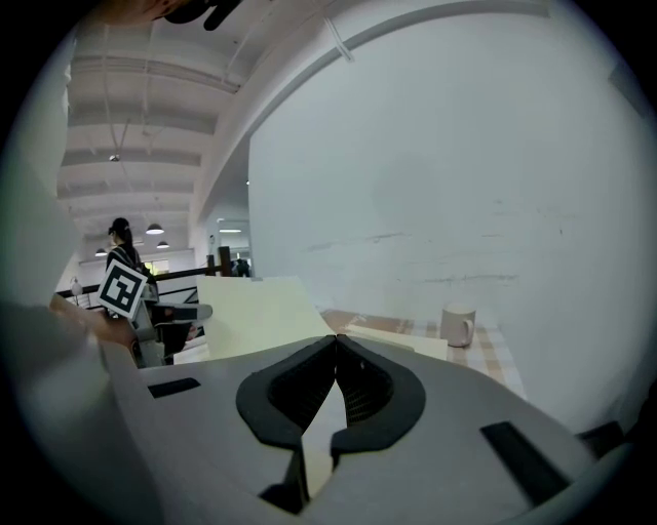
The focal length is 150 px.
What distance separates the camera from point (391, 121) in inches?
16.48

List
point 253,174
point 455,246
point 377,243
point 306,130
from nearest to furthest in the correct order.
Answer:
1. point 455,246
2. point 377,243
3. point 306,130
4. point 253,174

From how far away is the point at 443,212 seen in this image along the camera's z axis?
0.378 meters

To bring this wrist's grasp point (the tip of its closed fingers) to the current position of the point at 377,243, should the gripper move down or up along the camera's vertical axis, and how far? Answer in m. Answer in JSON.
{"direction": "up", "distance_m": 0.109}

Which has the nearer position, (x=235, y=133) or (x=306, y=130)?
(x=306, y=130)

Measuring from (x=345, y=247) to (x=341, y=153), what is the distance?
38.8 cm

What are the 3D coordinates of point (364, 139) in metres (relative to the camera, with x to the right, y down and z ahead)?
(0.117, -0.448, 0.489)

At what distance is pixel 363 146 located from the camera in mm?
496

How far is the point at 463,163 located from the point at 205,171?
11.687 feet

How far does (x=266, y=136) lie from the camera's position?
89.9 cm

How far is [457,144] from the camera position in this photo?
0.316 metres

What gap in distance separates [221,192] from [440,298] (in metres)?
2.918

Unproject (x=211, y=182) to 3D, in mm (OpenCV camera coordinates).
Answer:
(-1780, -1142, 1791)

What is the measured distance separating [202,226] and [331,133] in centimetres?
444.1

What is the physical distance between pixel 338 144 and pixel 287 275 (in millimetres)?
697

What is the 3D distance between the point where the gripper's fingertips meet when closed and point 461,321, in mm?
342

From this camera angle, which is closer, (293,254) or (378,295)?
(378,295)

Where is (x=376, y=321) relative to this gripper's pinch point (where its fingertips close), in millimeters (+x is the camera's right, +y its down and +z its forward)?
(154, 160, 398)

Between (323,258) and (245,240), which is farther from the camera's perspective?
(245,240)

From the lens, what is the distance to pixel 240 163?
1453 millimetres

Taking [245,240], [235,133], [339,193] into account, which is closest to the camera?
[339,193]

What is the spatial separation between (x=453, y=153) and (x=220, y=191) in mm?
2785

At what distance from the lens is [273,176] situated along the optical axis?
861mm

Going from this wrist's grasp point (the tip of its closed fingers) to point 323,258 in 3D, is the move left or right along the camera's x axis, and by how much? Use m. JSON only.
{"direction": "left", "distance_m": 0.034}

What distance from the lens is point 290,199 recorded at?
2.542ft

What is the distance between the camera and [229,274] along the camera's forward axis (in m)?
1.908

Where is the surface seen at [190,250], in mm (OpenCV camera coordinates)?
(-4352, -276, 3734)
